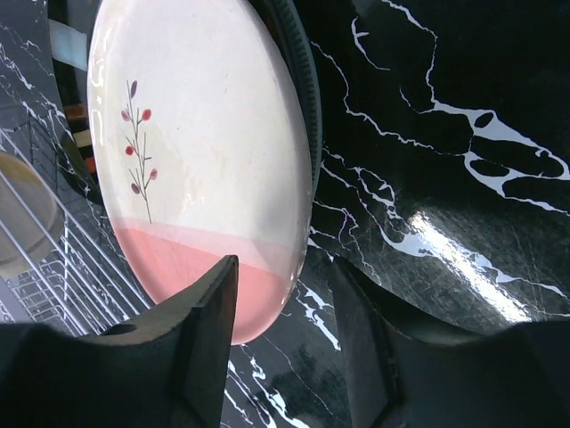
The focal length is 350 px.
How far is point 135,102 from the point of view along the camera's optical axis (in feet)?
0.716

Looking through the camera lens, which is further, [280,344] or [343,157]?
[280,344]

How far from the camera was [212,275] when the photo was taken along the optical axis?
11.7 centimetres

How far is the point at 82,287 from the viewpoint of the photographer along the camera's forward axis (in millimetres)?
522

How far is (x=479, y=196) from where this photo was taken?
150mm

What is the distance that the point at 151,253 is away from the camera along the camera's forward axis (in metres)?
0.261

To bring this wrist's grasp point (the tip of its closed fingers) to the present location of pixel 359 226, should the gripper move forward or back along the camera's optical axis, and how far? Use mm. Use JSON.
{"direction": "forward", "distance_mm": 43}

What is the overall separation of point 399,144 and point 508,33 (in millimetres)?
57

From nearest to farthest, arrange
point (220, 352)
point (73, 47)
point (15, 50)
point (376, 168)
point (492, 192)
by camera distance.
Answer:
point (220, 352)
point (492, 192)
point (376, 168)
point (73, 47)
point (15, 50)

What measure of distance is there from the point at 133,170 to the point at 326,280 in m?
0.152

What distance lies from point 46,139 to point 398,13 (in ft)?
1.367

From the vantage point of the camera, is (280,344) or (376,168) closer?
(376,168)

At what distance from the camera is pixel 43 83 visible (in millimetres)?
354

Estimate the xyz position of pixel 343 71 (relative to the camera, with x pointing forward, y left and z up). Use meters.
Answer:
(0.165, -0.026, 0.069)

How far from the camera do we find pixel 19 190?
37.5 centimetres

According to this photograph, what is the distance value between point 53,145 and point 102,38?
0.793 ft

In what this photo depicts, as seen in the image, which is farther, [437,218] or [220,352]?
[437,218]

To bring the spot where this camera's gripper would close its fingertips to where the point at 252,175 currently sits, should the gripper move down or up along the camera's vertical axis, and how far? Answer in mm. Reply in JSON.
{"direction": "up", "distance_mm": 41}

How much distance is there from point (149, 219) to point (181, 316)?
7.24 inches

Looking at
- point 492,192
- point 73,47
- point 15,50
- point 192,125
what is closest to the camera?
point 492,192

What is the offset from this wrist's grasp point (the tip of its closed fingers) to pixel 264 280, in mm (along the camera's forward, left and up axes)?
(36, 11, -14)

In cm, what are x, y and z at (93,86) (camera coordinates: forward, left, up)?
(23.3, 13.1, 8.8)

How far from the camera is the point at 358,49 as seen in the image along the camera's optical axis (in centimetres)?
15.7

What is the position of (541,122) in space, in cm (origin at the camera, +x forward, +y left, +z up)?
(12.8, -9.4, 3.5)

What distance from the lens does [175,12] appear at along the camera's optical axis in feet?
0.576

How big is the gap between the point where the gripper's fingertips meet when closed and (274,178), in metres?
0.041

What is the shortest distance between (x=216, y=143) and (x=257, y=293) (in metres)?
0.084
